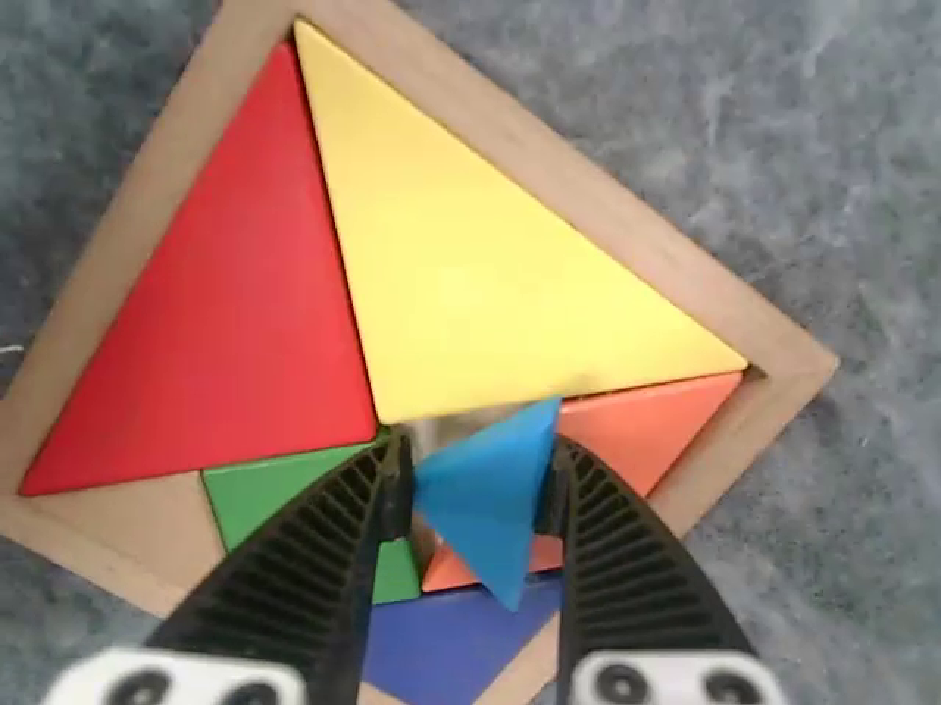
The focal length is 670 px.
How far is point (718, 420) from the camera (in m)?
0.13
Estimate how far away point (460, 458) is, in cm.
11.9
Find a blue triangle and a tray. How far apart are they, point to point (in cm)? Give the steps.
Blue triangle: at (478, 507), depth ≈ 11.9 cm
Tray: at (787, 360), depth ≈ 13.0 cm
Gap across the image ≈ 6.5 cm
Depth gap = 13.0 - 11.9 = 1.1 cm
Straight-line distance = sqrt(gap across the image^2 + depth gap^2) = sqrt(6.5^2 + 1.1^2) = 6.6 cm
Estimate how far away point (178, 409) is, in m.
0.13
